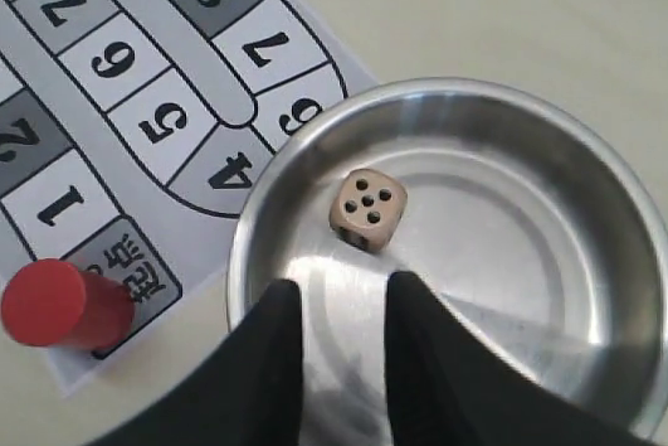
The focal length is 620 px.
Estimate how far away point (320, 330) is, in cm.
28.5
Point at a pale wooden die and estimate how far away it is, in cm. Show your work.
Location: (369, 209)
Opposite edges: (350, 243), (385, 173)
Size in the image = sqrt((385 - 350)^2 + (243 - 173)^2) = 78 px
Real size ≈ 3.6 cm
Distance = focal length * real size / size in the image = 620 * 3.6 / 78 = 28.6 cm
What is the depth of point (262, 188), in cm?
26.5
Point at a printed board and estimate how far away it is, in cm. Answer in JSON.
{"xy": [68, 63], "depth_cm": 34.2}
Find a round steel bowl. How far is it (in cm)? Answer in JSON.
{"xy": [622, 202], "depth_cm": 26.4}
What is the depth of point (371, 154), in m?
0.307
